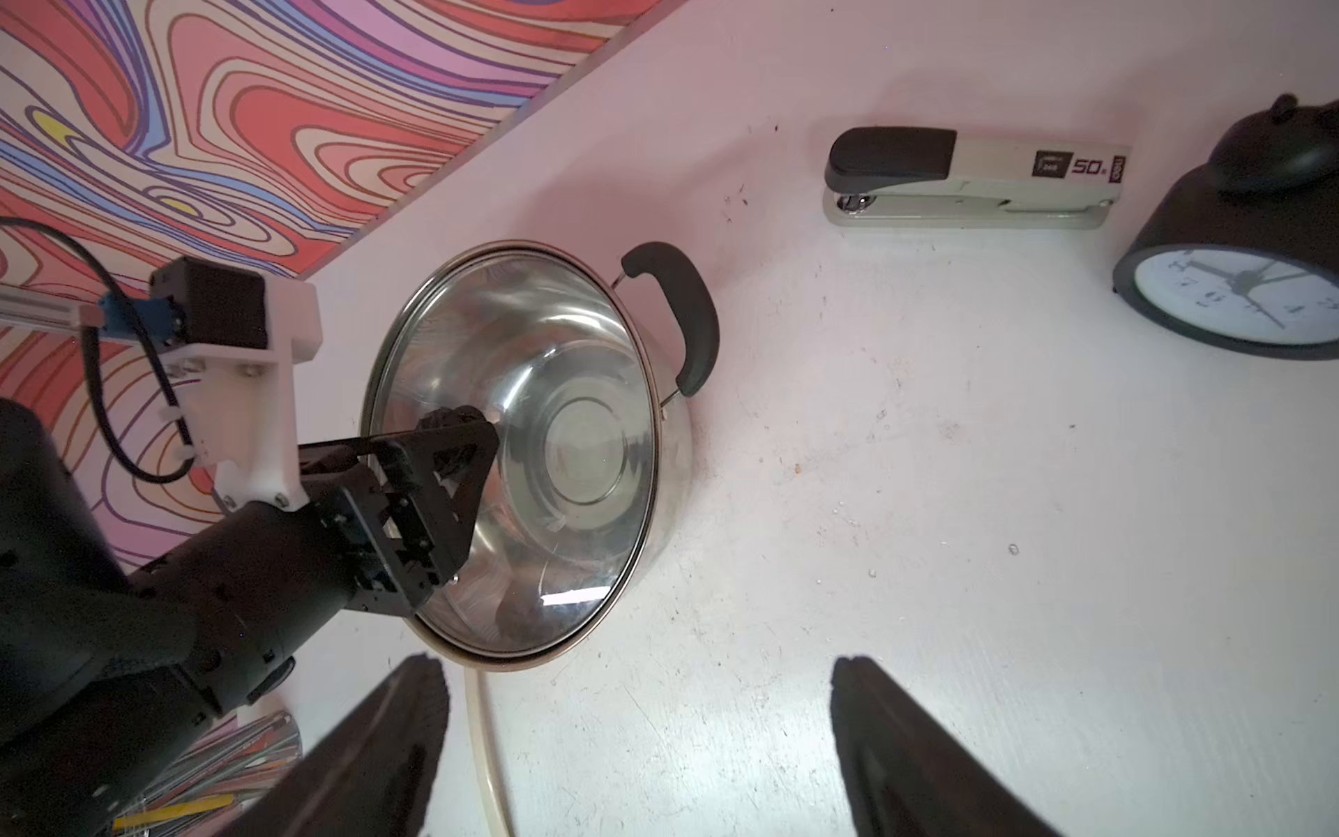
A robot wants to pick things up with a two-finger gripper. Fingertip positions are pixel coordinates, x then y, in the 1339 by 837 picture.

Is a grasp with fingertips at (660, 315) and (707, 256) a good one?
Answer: Yes

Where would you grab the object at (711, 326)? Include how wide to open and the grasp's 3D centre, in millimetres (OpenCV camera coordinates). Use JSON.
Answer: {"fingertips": [[671, 332], [729, 274]], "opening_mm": 46, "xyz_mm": [32, -63, 280]}

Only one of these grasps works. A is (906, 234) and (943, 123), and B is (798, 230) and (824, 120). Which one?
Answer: A

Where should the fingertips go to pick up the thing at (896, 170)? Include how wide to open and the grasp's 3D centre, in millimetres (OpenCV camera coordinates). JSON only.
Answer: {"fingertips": [[886, 239], [968, 119]], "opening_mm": 77, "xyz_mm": [174, -137, 291]}

